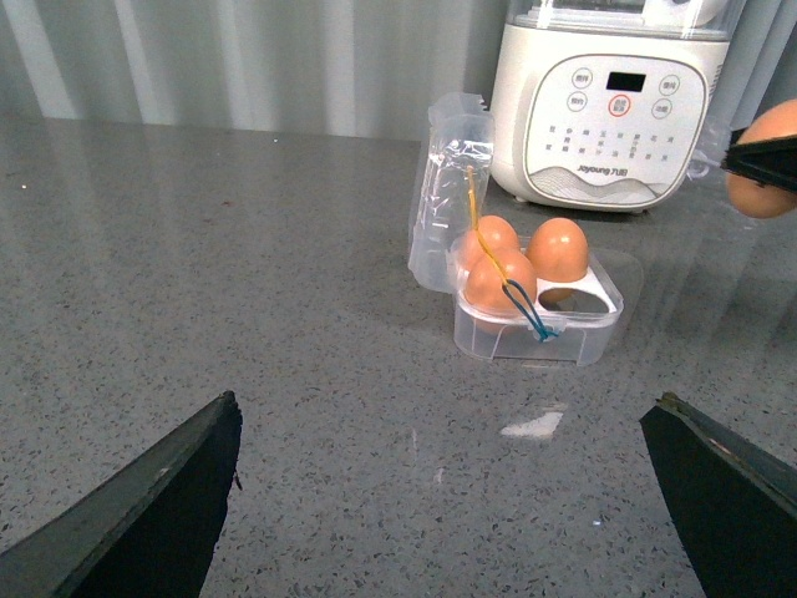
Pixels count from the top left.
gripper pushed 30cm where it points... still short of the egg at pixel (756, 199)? no
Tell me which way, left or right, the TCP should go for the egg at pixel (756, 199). right
